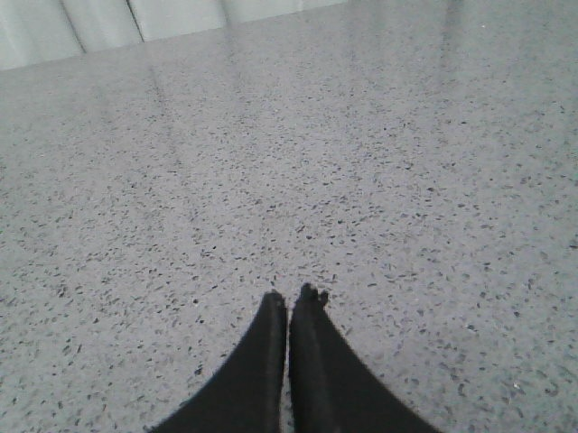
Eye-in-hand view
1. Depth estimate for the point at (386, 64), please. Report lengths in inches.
14.3
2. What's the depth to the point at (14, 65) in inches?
20.3
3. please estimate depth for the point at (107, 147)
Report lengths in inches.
12.2
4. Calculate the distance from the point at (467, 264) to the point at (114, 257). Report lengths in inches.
6.2
